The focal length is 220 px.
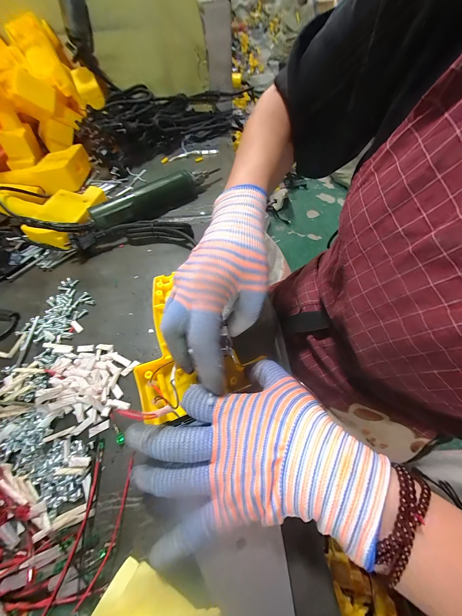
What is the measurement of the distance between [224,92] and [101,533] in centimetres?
83.9

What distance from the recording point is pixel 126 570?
0.160m

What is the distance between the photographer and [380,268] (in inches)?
7.12

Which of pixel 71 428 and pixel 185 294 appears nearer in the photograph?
pixel 185 294

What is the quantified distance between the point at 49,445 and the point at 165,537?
0.141 meters

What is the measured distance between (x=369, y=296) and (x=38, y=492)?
33.0 cm

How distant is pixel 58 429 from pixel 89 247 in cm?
24.4

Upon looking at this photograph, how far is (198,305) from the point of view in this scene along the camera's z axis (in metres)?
0.161

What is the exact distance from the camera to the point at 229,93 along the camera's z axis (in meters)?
0.572

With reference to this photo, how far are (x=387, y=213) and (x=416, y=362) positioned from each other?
0.118 metres

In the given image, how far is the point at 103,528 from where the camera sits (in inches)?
7.06

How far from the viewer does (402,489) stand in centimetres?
12.0

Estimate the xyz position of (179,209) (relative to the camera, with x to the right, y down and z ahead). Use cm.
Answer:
(-9.2, -17.6, 39.5)

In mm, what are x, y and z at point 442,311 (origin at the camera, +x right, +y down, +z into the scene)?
(144, 3, 150)

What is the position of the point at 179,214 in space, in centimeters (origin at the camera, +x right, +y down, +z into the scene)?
(-9.1, -16.4, 38.8)

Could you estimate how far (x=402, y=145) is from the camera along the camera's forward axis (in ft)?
0.518

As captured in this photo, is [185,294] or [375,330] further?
[375,330]

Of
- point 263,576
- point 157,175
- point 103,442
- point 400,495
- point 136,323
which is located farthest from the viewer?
point 157,175

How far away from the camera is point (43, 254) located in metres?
0.337

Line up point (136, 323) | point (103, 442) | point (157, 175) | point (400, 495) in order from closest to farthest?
point (400, 495), point (103, 442), point (136, 323), point (157, 175)

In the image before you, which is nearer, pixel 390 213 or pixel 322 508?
pixel 322 508

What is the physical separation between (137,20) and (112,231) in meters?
0.522

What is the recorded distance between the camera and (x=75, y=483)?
0.629ft
